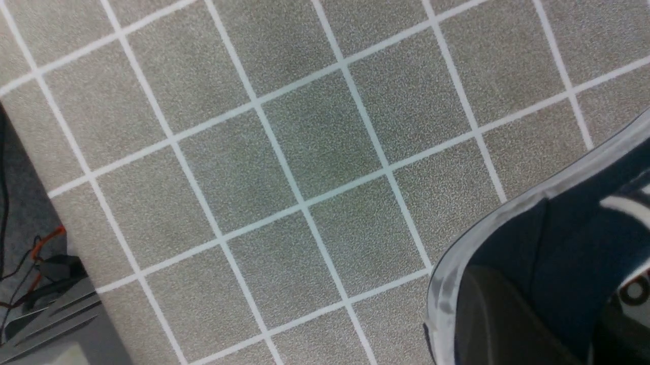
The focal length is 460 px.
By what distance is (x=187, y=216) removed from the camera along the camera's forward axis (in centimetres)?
20.0

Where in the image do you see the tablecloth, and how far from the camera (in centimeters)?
(315, 152), 19.4 centimeters

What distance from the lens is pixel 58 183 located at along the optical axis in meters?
0.200

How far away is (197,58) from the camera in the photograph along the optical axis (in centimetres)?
18.9

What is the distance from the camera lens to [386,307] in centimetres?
20.3

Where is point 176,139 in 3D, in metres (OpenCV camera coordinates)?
(-0.064, -0.021, 0.195)

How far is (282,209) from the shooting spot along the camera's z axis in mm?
198

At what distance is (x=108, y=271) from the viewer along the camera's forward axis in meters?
0.205

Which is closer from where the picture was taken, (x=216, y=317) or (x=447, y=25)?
(x=447, y=25)

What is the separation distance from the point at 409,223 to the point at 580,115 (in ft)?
0.265

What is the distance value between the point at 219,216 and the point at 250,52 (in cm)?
7.1

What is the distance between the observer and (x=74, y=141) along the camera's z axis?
197mm

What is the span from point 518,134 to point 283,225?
0.346 ft

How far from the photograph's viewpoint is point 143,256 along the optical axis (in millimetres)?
204

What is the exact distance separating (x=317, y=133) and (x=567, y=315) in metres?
0.121

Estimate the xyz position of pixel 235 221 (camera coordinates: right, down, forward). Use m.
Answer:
(-0.040, 0.014, 0.200)
